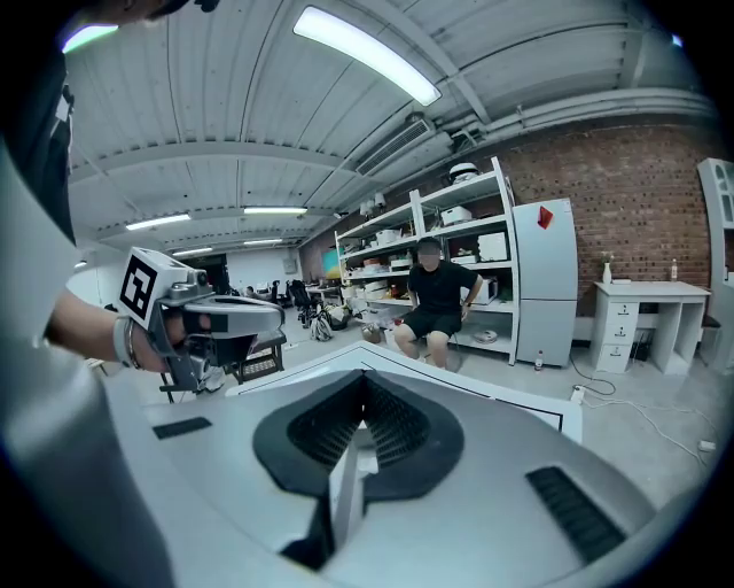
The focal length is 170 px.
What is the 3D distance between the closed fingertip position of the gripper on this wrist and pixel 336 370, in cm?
55.4

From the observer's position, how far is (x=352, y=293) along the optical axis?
11.795 ft

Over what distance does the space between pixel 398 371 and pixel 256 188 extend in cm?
365.0

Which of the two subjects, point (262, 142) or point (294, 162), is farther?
point (294, 162)

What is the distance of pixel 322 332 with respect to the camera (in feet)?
9.507

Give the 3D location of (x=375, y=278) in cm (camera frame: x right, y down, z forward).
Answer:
(18.3, -19.6, 327.9)

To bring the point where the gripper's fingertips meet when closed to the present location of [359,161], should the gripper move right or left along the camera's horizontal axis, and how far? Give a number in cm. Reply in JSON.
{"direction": "left", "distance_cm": 9.8}

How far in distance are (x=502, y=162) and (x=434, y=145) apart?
2.939ft

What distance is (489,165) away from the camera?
166.5cm

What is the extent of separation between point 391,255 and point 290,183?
2297 mm

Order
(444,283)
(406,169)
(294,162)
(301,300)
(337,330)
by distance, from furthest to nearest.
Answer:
(301,300)
(337,330)
(406,169)
(294,162)
(444,283)

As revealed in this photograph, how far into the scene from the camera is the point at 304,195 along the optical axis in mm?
3374

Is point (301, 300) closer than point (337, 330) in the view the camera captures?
No

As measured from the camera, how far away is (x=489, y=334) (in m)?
1.611

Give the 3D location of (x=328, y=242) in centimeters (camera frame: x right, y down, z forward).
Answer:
(-115.2, -141.4, 517.9)

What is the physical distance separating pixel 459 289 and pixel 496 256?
503 mm

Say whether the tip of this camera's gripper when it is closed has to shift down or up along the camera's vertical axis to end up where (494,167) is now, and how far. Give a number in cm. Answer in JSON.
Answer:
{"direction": "up", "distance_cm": 117.3}

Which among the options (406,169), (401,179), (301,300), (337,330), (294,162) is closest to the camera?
(294,162)

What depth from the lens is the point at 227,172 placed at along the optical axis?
1.915 meters

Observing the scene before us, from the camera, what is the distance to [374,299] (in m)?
2.892

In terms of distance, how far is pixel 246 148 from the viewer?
59.27 inches

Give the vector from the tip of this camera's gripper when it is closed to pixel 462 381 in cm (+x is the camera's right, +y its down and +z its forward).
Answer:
(27.0, 20.0, 29.7)

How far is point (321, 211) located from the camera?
14.072ft

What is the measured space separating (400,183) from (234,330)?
10.562 feet

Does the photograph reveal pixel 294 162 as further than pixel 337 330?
No

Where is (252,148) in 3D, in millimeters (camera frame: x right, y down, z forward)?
(-1390, -1723, 1555)

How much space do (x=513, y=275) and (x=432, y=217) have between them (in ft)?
4.885
